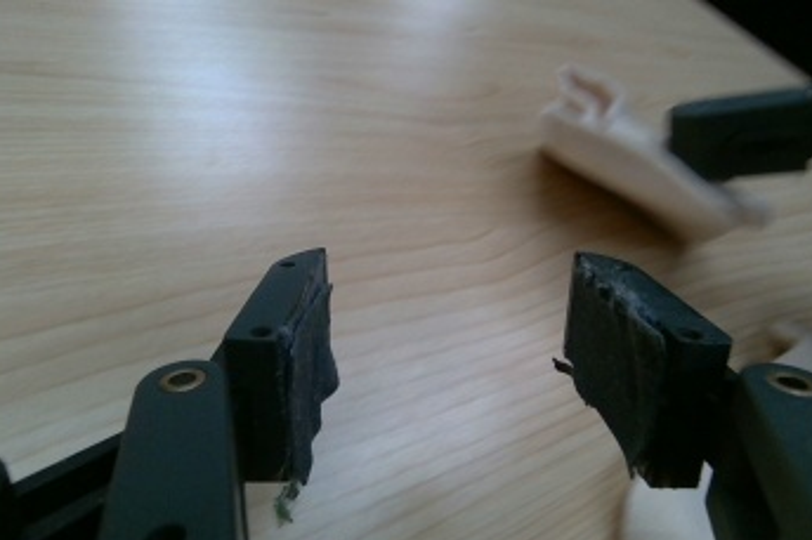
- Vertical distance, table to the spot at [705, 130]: 5.8 centimetres.
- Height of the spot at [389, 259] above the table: 0.0 centimetres.
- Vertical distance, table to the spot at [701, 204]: 3.3 centimetres.
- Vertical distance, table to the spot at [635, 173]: 2.8 centimetres.
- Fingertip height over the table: 3.2 centimetres.
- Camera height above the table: 11.7 centimetres.
